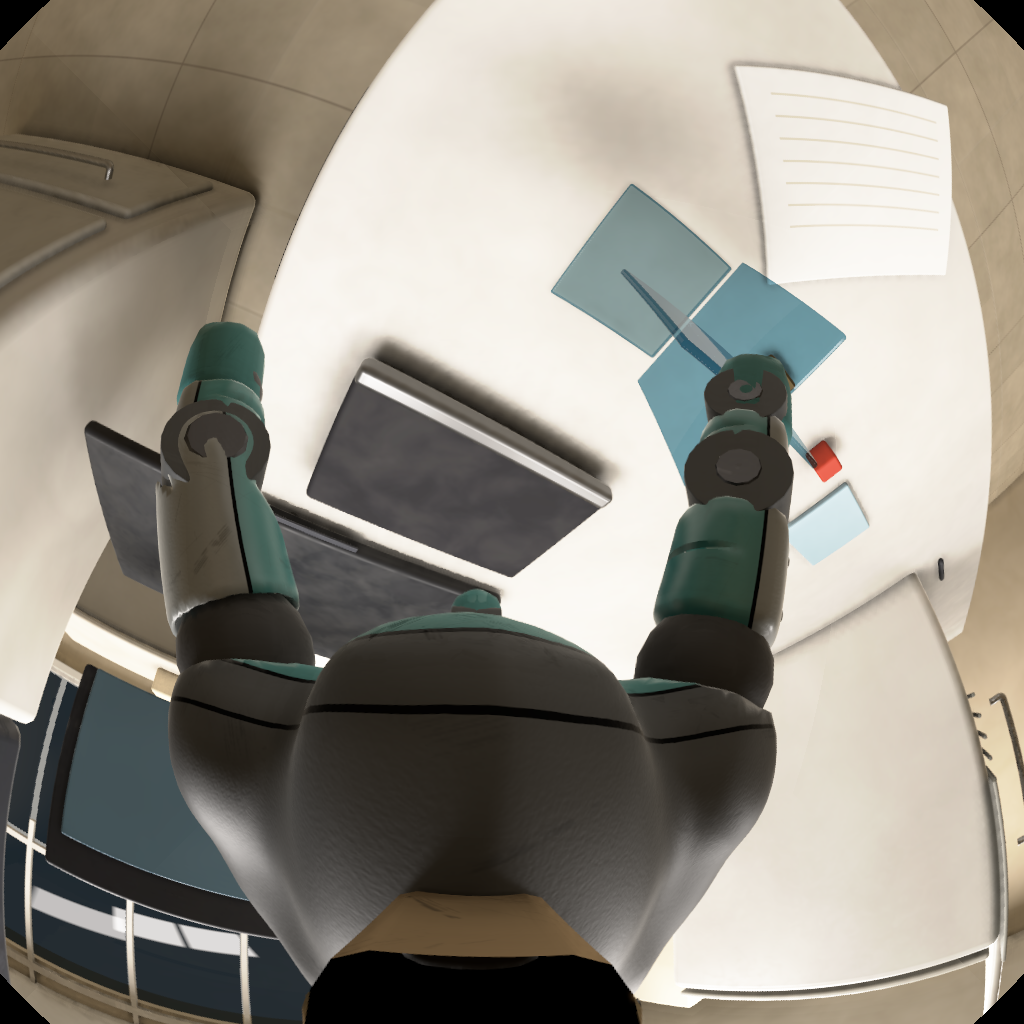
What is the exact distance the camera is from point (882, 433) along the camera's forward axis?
30.0cm

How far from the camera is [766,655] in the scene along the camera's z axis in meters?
0.054

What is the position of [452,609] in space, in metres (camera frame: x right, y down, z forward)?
(-0.025, 0.040, 0.167)

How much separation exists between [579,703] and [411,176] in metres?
0.255

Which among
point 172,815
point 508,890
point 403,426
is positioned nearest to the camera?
point 508,890

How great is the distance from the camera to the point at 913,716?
0.417m

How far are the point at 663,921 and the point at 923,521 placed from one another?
0.709 m

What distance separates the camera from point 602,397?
0.953 feet

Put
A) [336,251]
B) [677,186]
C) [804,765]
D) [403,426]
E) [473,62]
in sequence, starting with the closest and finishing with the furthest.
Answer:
[473,62]
[677,186]
[336,251]
[403,426]
[804,765]

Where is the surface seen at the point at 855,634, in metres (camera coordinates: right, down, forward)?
(0.666, 0.238, 0.588)

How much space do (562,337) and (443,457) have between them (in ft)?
0.392

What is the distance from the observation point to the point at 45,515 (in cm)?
38.9

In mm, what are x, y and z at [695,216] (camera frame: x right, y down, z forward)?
(110, -177, 188)

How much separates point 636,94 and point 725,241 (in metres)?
0.106

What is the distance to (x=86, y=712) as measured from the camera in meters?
0.301

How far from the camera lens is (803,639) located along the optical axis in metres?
0.685

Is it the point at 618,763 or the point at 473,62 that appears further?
the point at 473,62

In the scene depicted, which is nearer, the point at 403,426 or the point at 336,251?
the point at 336,251

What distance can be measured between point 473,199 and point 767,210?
0.586ft

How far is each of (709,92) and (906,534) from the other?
0.639m

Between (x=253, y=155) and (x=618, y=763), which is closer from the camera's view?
(x=618, y=763)

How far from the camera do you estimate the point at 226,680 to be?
42mm

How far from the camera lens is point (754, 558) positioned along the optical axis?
6.1 cm
